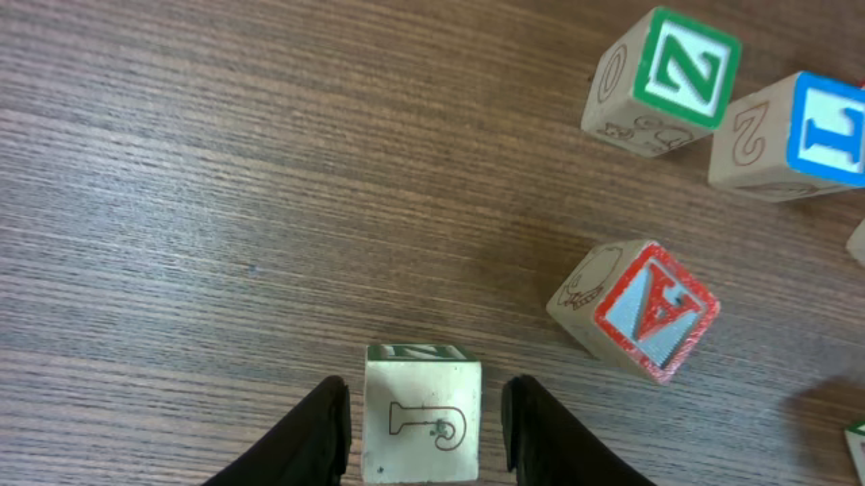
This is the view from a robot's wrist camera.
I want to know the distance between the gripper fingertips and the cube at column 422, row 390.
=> 16 millimetres
